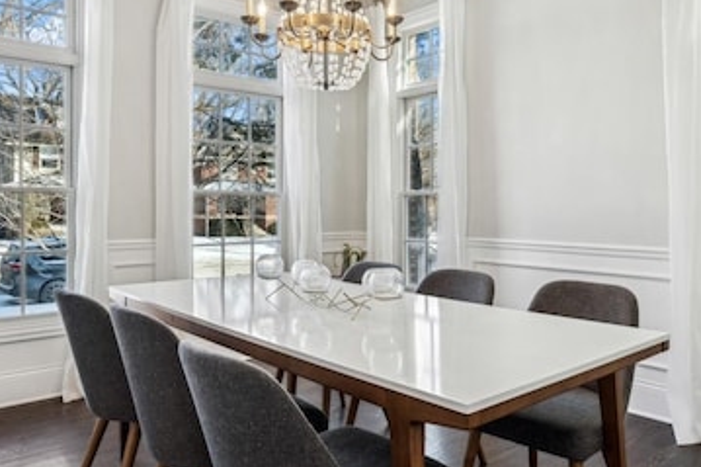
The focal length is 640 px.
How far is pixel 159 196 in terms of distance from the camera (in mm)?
4335

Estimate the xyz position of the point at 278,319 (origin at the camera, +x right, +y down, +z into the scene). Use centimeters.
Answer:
(-25, 30, 227)

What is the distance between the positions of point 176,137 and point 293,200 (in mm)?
993

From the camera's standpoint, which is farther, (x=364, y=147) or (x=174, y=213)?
(x=364, y=147)

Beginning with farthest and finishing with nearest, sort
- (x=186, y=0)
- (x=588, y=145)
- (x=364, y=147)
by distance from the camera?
(x=364, y=147) → (x=186, y=0) → (x=588, y=145)

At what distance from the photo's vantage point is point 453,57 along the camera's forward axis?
4.30m

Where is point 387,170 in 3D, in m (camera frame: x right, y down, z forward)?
(0.30, -0.49, 4.93)

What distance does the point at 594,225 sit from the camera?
362 centimetres

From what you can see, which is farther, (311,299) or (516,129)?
(516,129)

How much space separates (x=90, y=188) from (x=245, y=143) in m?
1.28

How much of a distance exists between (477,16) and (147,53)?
2.24m

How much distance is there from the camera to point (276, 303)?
261 centimetres

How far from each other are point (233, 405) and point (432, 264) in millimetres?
3593

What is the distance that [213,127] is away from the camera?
4.79 meters

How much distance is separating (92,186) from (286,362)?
2.61 m

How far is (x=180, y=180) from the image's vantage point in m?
4.37

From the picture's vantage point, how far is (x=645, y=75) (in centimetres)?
332

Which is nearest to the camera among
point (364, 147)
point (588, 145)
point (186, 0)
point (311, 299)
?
point (311, 299)

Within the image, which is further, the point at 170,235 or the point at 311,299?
the point at 170,235

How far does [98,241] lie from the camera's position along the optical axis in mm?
4022

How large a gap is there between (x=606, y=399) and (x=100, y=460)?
2285mm

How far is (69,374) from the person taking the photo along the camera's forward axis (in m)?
3.99

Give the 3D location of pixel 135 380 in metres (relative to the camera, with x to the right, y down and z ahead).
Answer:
(-0.62, 0.43, 1.95)
